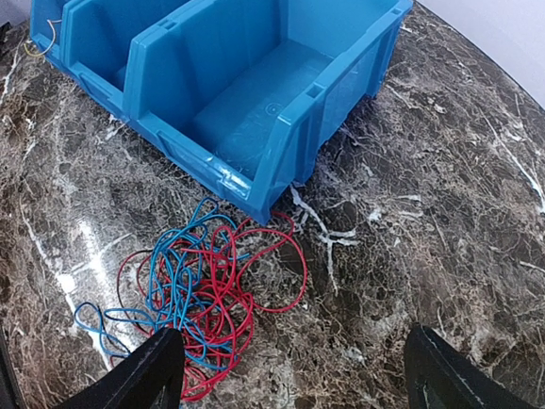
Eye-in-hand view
Input: How much more must the gripper move forward for its fingers to be level with the blue plastic three-compartment bin @ (273, 159)?
Output: 12.2 centimetres
Input: What left/right and up/down correction puts the blue plastic three-compartment bin @ (273, 159) dead ahead of the jaws?
Output: 1.2 centimetres to the left / 1.5 centimetres up
